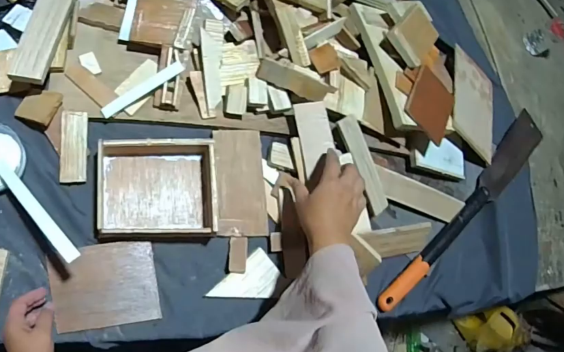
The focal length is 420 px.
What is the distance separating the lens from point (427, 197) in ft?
2.379

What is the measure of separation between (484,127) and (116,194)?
68.0 centimetres

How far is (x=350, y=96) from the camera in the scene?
0.665m

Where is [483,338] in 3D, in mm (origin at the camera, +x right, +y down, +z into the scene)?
(868, 583, 1481)

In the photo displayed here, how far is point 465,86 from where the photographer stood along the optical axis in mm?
759

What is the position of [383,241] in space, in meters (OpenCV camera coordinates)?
(0.162, 0.093, 0.639)

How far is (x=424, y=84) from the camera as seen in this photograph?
0.669m

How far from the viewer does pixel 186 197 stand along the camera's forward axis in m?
0.560

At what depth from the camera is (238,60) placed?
60.3 centimetres

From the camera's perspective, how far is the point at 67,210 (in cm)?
50.5

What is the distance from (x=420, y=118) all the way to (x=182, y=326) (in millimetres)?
488

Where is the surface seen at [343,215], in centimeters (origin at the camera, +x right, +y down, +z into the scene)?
(7.9, 4.7, 52.9)

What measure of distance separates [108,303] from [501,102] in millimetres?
867

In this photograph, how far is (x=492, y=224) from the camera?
2.458ft

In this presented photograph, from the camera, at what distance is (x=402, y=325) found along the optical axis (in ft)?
4.806
